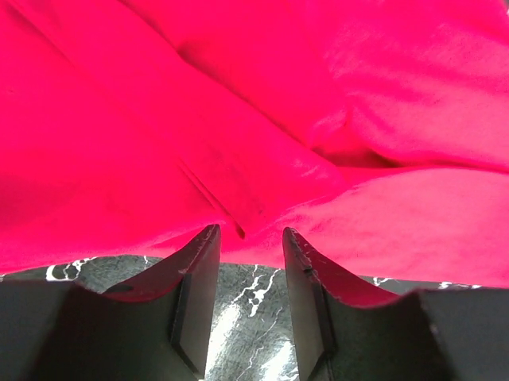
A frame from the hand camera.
Q1. The crimson fabric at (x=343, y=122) within 10 centimetres of the fingers' ends?
[1] No
[2] Yes
A1. [2] Yes

